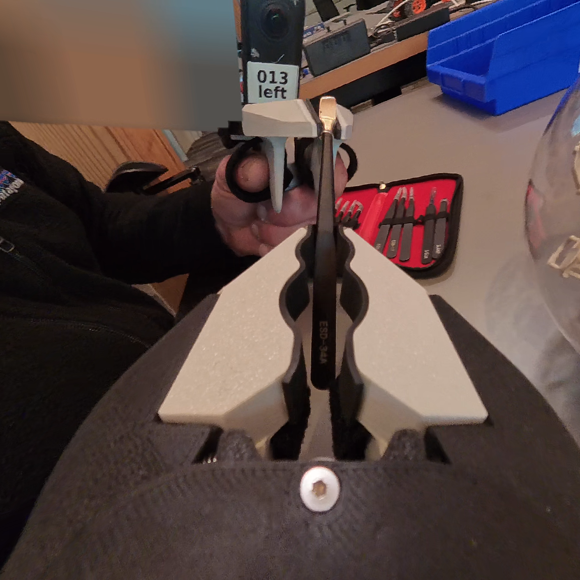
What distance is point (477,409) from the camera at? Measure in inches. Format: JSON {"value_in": 2.5}
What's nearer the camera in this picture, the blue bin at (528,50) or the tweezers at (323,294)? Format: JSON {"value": "tweezers"}
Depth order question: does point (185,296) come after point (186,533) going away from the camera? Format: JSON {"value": true}
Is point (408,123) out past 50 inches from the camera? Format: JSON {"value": false}
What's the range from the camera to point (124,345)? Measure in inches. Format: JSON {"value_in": 10.7}
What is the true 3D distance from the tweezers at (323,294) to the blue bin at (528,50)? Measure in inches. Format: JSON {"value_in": 19.0}
